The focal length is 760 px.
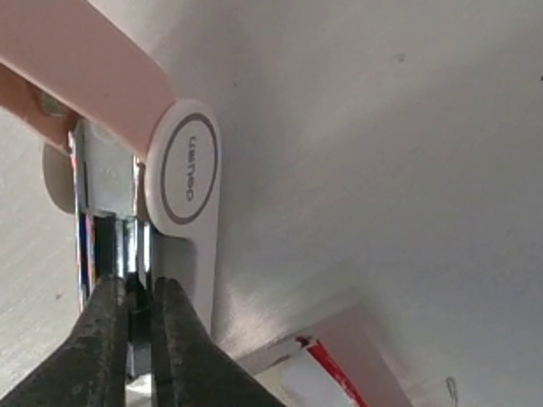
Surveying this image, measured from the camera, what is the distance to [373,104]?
0.467 ft

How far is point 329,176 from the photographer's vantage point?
0.148 meters

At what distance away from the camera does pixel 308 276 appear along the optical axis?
15.3 cm

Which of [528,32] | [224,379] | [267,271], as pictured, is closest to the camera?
[224,379]

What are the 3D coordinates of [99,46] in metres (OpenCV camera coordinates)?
(-0.026, -0.023, 0.110)

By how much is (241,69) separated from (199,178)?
0.024 metres

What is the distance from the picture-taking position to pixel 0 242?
179 mm

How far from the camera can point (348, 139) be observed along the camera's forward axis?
0.145 m

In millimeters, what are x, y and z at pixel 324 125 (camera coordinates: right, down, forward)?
(9, -15, 146)

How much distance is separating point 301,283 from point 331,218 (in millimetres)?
15

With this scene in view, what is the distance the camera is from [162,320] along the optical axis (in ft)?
0.373

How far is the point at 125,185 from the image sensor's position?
138 mm

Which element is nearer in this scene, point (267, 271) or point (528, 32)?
point (528, 32)

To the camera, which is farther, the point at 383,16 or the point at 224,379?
the point at 383,16

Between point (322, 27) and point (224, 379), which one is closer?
point (224, 379)

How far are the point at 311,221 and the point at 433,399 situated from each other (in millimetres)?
41

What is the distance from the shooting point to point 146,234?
14.0cm

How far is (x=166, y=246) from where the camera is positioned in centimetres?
14.4

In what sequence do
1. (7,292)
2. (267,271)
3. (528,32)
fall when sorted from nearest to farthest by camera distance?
1. (528,32)
2. (267,271)
3. (7,292)

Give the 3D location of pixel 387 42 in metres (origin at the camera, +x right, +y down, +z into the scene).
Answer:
(0.020, -0.029, 0.139)

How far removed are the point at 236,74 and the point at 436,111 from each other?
3.8cm

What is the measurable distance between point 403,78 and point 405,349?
5.1cm

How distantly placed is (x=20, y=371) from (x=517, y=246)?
0.121m
